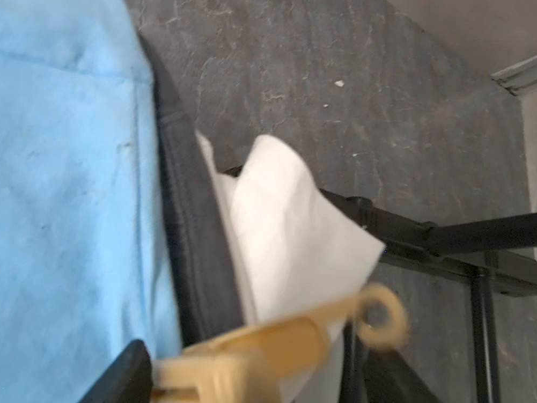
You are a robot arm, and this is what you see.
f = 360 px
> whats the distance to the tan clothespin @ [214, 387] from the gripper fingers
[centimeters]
2.2 cm.
